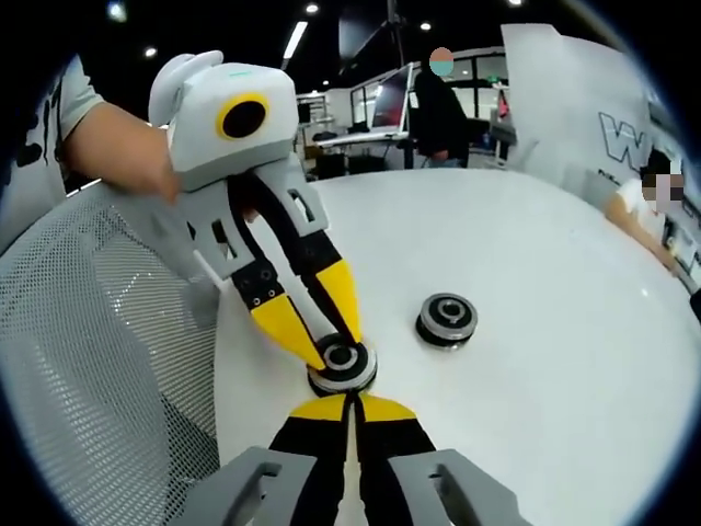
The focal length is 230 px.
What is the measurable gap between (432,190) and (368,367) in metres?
0.434

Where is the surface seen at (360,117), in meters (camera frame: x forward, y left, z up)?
(3.893, -0.158, 3.255)

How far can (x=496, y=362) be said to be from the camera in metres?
0.131

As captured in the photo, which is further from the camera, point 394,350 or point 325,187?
point 325,187

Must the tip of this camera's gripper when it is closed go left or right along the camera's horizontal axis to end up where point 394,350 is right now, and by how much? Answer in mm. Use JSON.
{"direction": "right", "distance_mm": 24}

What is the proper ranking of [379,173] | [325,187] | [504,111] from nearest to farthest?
1. [325,187]
2. [379,173]
3. [504,111]

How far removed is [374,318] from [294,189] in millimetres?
108

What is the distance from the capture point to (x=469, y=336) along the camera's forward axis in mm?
137

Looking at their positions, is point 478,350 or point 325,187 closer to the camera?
point 478,350

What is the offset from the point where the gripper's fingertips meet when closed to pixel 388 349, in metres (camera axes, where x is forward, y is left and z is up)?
(0.026, -0.020, 0.014)

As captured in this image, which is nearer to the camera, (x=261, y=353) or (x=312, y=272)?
(x=312, y=272)

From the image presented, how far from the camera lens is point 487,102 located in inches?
81.11

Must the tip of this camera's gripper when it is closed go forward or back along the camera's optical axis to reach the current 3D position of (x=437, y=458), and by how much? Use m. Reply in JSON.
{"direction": "back", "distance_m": 0.077}

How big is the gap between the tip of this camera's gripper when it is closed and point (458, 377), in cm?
6.3

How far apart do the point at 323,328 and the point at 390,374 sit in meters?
0.061

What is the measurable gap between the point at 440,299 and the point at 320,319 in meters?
0.092

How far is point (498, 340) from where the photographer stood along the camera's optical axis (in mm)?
145

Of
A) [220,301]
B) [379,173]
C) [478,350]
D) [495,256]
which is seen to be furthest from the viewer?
[379,173]

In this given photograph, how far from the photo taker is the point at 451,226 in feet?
0.982

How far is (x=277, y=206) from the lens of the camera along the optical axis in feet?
0.397

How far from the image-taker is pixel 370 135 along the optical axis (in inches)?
22.08

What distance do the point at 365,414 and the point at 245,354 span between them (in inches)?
4.32

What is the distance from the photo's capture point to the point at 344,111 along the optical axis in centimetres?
376.6

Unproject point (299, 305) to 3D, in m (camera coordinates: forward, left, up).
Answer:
(0.192, 0.045, -0.023)

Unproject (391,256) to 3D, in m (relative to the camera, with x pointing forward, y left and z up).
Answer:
(0.241, -0.040, 0.022)

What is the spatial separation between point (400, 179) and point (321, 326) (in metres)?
0.472

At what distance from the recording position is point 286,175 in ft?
0.389
